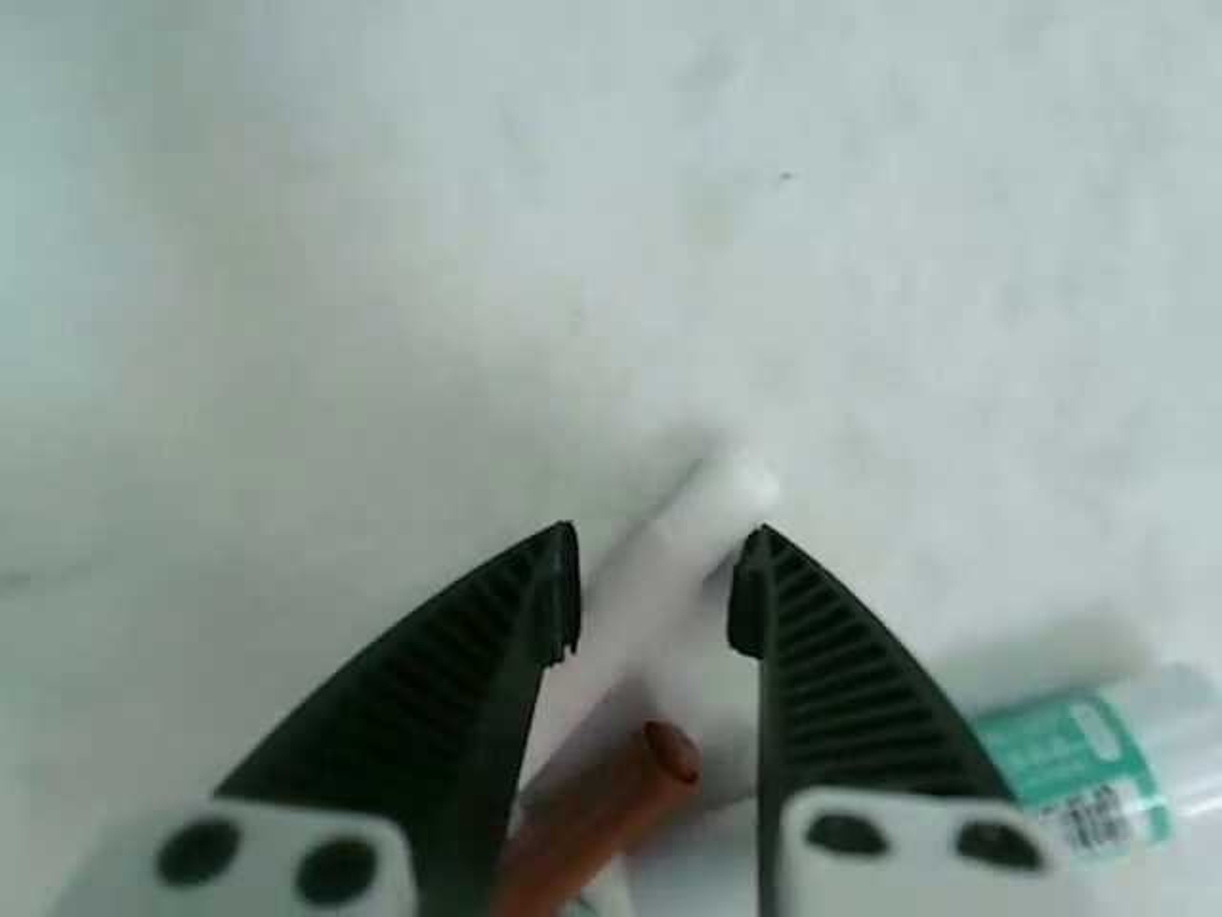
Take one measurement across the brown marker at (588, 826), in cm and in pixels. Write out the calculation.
True span: about 1.6 cm
Edge pixels: (556, 787), (613, 856)
Span in the image = sqrt((613 - 556)^2 + (856 - 787)^2) = 89 px
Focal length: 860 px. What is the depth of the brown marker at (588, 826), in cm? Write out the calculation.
Depth = focal length * true span / span in the image = 860 * 1.6 / 89 = 15.5 cm
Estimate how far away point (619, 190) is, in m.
0.147
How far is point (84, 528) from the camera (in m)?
0.161
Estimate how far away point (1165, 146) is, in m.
0.143
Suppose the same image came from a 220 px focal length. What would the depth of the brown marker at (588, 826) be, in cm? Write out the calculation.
Depth = focal length * true span / span in the image = 220 * 1.6 / 89 = 4.0 cm
